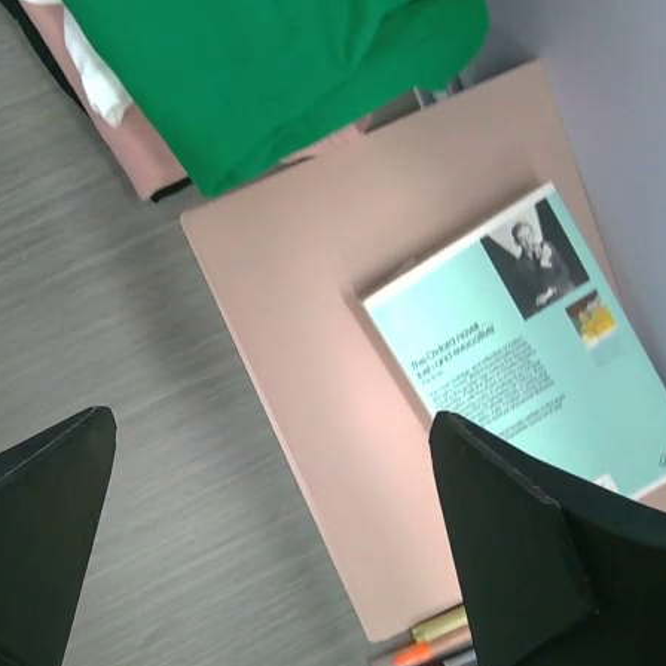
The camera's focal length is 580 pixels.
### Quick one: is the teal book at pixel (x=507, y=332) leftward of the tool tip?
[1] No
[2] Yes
1

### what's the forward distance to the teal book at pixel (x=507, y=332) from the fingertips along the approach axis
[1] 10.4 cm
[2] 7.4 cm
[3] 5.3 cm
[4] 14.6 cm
4

